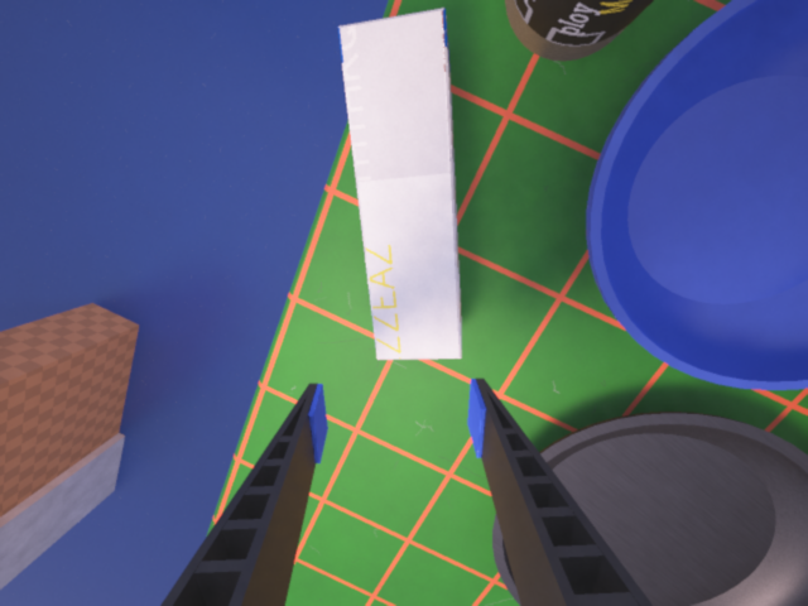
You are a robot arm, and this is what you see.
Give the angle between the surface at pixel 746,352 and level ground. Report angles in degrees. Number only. 58
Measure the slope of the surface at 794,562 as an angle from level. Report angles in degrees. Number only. 36
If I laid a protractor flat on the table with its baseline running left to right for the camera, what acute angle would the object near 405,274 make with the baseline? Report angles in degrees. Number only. 85
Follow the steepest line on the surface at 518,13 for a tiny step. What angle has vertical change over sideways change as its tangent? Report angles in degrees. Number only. 89
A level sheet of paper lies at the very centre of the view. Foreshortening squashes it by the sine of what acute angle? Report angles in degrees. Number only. 71
